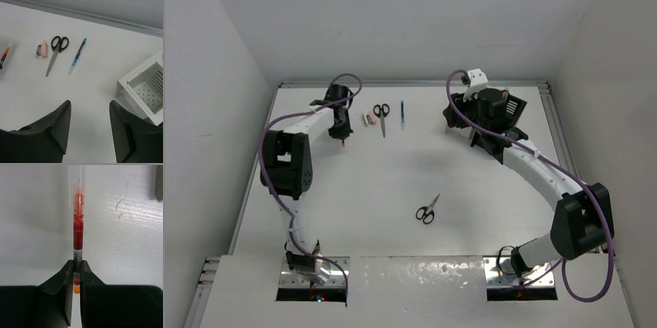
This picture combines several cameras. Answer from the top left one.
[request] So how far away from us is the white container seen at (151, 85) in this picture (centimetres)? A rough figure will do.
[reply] 33 cm
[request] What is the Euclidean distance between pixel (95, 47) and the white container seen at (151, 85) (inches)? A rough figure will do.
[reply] 9 in
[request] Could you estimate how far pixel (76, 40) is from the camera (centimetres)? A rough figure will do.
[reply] 47 cm
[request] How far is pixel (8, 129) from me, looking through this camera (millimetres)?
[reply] 402 mm
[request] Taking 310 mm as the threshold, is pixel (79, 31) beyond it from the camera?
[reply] yes
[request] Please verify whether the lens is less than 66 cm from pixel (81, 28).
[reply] yes
